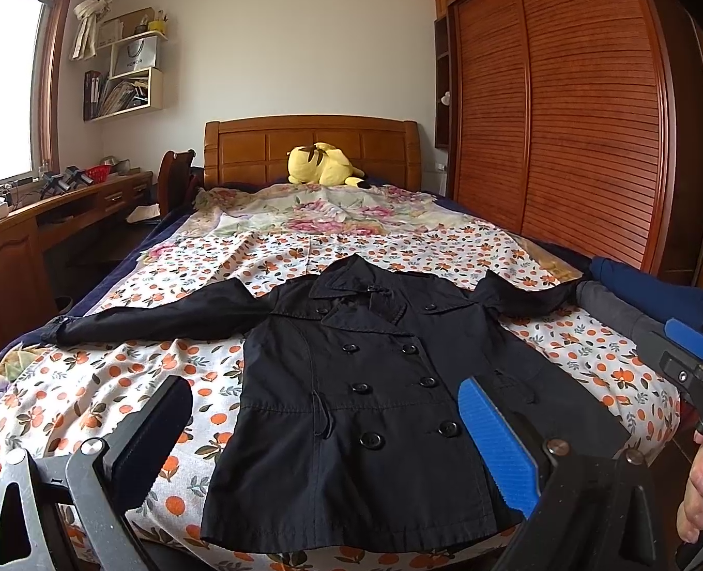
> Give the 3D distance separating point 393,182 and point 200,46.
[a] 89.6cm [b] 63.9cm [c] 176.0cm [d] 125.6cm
c
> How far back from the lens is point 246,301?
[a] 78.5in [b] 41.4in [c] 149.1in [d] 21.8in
d
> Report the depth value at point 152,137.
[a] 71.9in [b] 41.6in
a
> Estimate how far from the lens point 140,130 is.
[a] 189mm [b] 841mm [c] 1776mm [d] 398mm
c
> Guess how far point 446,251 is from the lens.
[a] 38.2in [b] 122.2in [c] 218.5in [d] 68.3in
a
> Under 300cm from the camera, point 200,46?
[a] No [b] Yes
b
